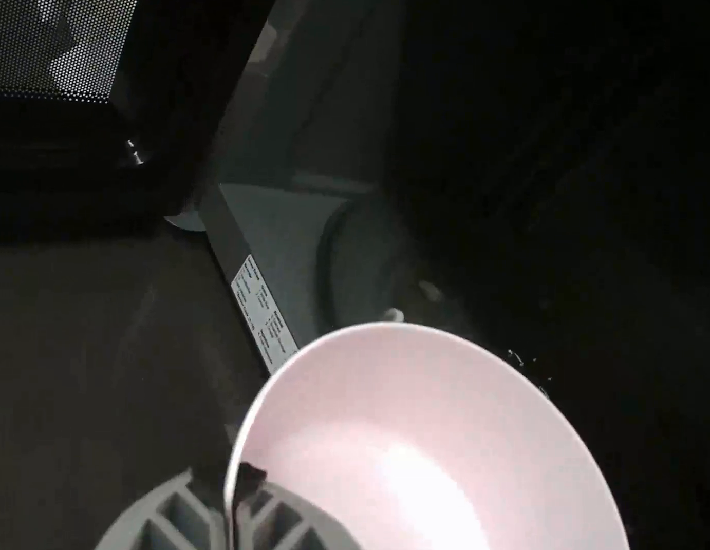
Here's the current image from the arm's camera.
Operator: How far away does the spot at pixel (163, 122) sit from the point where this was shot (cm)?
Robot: About 26.4 cm
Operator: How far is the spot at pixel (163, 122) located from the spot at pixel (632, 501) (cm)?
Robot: About 36.7 cm
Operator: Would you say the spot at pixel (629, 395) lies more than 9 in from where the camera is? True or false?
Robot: True
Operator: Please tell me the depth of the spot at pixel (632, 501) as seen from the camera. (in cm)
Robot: About 31.9 cm
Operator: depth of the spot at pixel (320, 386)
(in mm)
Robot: About 156 mm
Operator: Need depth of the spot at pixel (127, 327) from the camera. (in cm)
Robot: About 25.3 cm
